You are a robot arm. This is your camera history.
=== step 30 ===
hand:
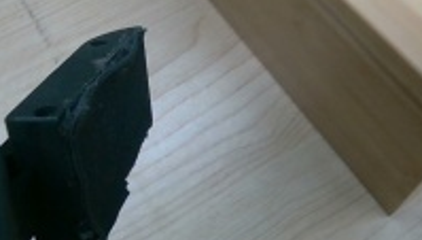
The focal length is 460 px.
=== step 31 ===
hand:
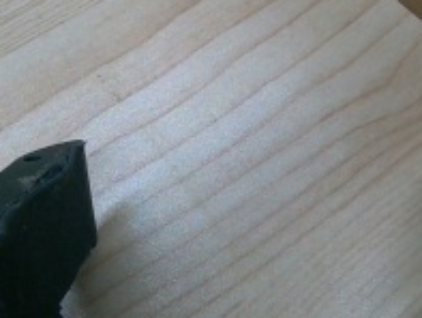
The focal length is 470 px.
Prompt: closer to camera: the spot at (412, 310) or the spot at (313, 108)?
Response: spot at (412, 310)

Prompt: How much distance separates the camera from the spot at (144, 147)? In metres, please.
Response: 0.110

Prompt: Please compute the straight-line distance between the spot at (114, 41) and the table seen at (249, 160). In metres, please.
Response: 0.049

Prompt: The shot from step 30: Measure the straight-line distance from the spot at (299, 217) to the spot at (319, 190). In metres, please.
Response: 0.014

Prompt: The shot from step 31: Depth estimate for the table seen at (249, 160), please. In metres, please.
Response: 0.106

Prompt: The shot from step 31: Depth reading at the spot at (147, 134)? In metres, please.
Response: 0.111

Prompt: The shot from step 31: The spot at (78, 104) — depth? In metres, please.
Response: 0.116

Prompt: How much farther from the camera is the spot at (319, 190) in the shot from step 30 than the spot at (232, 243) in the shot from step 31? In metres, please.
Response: 0.096

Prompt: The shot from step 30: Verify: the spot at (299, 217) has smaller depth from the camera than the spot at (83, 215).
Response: No.

